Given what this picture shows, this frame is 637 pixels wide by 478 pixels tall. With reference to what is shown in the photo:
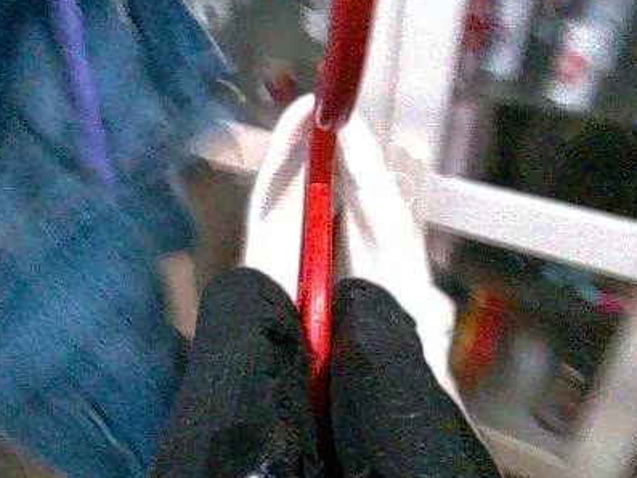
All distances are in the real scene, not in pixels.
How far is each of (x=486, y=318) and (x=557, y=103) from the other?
30.9 centimetres

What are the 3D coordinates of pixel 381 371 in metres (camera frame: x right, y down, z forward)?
(0.007, 0.015, 0.073)

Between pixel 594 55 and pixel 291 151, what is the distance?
2.153 ft

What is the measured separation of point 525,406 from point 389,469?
98.0cm

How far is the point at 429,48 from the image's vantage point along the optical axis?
70.8cm

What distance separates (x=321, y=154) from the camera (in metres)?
0.10

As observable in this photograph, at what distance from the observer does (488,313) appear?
899 millimetres

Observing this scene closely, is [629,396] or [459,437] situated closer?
[459,437]

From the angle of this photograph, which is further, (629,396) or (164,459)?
(629,396)

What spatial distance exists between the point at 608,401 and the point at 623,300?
16.0cm

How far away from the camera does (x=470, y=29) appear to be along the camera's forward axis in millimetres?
704

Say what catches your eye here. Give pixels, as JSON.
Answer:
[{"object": "red hanger", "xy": [355, 15]}]

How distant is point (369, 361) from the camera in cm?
7.5

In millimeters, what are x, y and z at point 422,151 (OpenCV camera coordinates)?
(118, -101, 767)

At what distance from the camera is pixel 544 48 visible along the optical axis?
0.71 m

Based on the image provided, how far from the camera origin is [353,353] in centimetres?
7.7

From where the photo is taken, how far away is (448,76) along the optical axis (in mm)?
725
